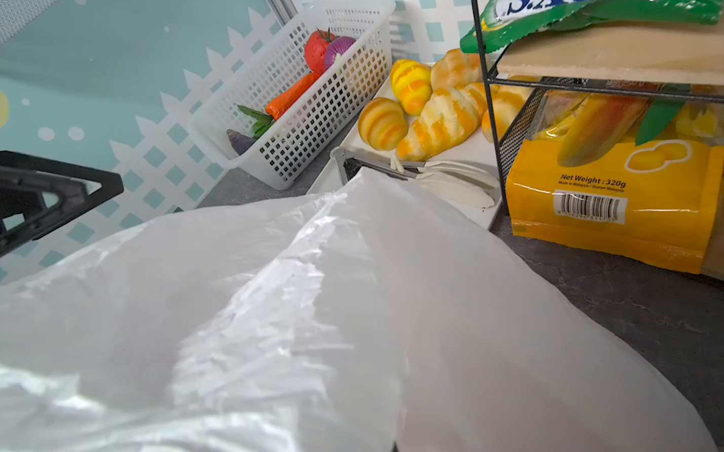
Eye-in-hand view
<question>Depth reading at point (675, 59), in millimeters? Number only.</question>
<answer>174</answer>
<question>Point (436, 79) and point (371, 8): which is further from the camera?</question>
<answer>point (371, 8)</answer>
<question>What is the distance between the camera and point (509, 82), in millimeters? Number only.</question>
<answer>232</answer>
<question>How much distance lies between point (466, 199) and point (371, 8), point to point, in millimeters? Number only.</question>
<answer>370</answer>
